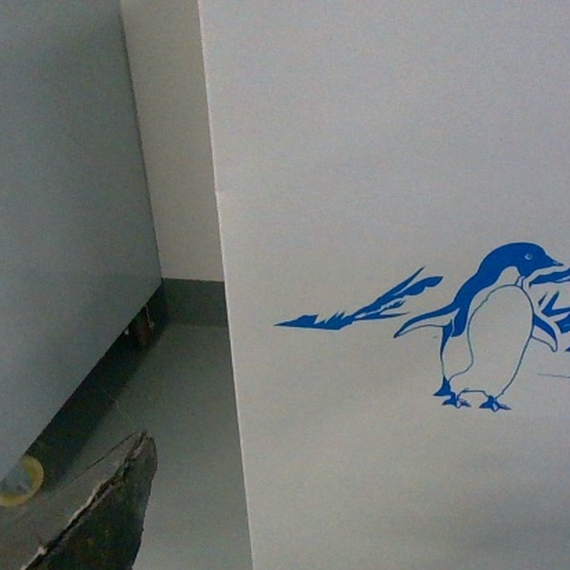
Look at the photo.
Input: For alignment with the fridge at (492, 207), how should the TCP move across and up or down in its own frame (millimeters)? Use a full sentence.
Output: The sideways and vertical offset from the gripper's axis to the fridge at (492, 207) is 88 millimeters right and 23 millimeters down.
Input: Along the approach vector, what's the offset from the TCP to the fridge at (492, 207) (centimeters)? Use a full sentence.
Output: The fingertips would come level with the fridge at (492, 207) after a forward move of 23.2 centimeters.
